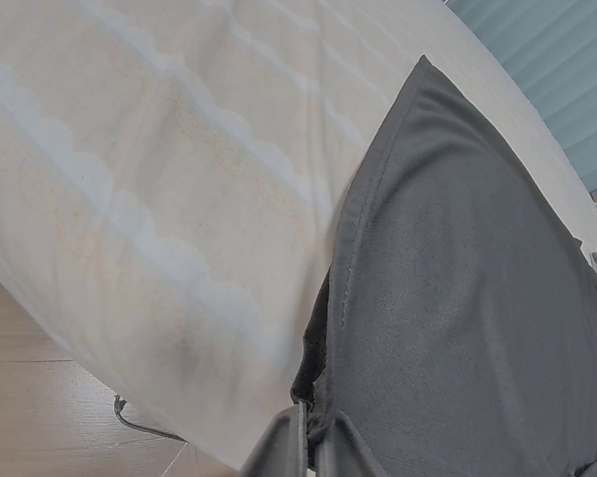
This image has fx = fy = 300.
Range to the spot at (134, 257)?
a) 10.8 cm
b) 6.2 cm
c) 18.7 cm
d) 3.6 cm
a) 10.8 cm
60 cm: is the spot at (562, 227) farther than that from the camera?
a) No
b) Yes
a) No
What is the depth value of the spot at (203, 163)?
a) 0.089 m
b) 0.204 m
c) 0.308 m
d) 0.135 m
d) 0.135 m
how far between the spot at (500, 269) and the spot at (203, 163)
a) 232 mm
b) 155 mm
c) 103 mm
a) 232 mm
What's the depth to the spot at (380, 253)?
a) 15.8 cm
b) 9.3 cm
a) 15.8 cm
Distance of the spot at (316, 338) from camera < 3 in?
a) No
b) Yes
a) No
